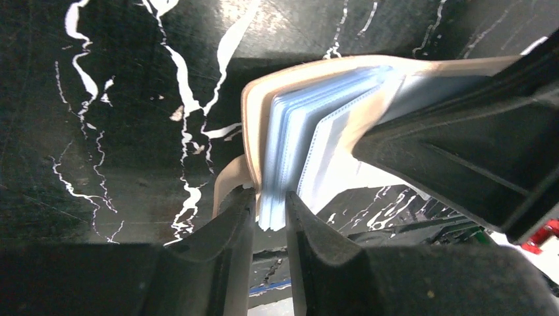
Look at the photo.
> Along the viewing direction, how far away is the spot at pixel [112, 140]? Answer in m. Roughly is fine. Tell me briefly.
The distance from the camera to the spot at pixel [112, 140] is 0.12 m.
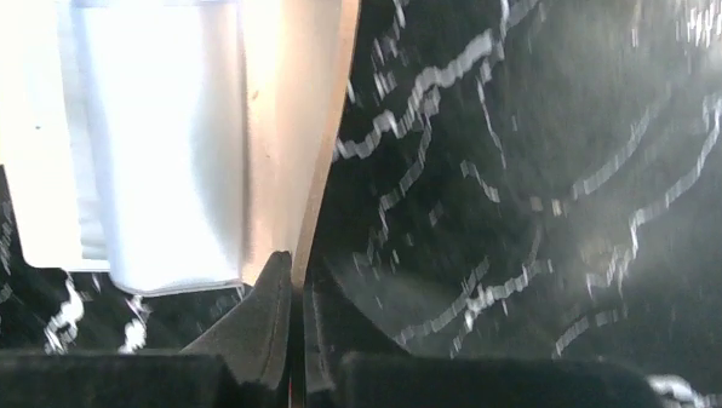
> Along the viewing direction, how far away is the spot at pixel [639, 97]? Answer in m. Roughly is fine. Tell me briefly.
The distance from the camera to the spot at pixel [639, 97] is 0.14 m.
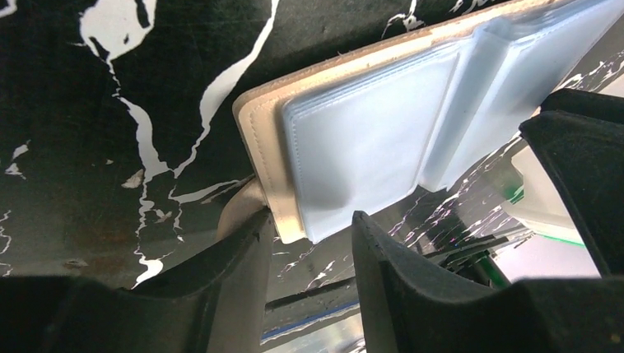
> Along the viewing direction, how far away is the spot at pixel [12, 229]? Answer in m. Roughly is fine. Tell me briefly.
The distance from the camera to the spot at pixel [12, 229] is 0.09 m.
